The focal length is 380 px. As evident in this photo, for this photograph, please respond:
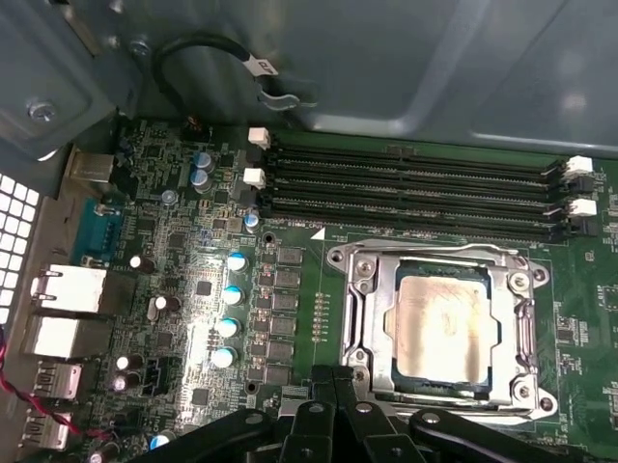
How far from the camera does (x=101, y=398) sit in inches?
6.27

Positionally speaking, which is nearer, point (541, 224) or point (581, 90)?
point (581, 90)

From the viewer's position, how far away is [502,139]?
0.186m

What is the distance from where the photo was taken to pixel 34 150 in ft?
0.436

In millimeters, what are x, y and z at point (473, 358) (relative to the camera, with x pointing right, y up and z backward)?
(70, -51, -160)

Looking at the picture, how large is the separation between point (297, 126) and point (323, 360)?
0.112m

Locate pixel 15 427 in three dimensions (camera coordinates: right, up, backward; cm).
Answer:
(-10.7, -7.1, -13.9)

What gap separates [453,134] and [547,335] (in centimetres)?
10.2

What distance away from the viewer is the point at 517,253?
0.174 m

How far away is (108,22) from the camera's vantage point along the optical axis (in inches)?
4.95

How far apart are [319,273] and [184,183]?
7.8 cm

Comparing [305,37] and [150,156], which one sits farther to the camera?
[150,156]

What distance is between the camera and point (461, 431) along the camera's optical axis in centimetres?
10.2

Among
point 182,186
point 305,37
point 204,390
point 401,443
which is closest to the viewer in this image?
point 401,443

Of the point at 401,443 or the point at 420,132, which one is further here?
the point at 420,132

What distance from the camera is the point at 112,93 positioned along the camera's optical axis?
0.458ft

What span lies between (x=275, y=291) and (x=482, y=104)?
0.395 ft

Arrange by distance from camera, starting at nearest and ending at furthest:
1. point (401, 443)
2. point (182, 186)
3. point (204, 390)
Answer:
point (401, 443), point (204, 390), point (182, 186)

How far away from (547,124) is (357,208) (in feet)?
0.308

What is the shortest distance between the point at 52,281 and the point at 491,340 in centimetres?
17.9

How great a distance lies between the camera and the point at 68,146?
0.511 feet

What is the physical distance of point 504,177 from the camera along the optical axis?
185 millimetres

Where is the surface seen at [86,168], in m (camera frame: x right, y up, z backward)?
(-0.092, 0.028, -0.159)
